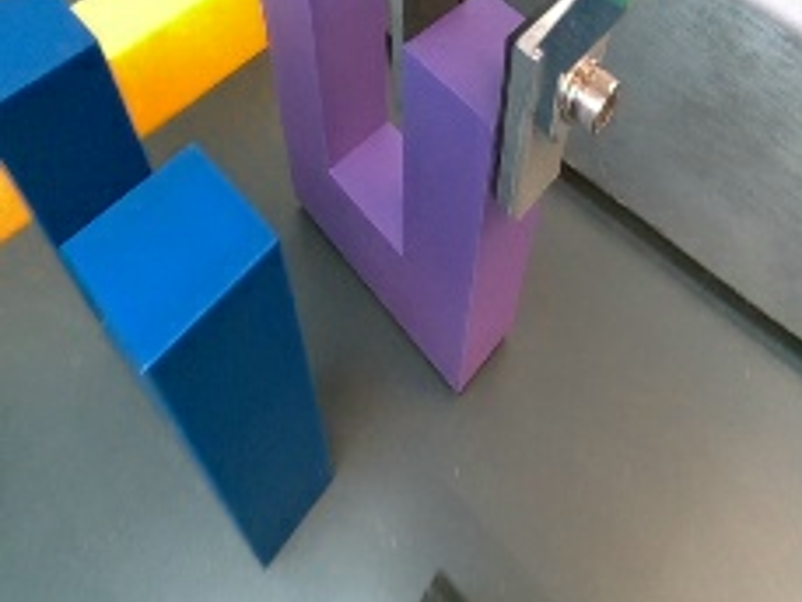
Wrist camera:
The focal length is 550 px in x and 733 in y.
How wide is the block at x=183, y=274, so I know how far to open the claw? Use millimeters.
31 millimeters
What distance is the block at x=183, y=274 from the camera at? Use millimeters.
103 millimeters
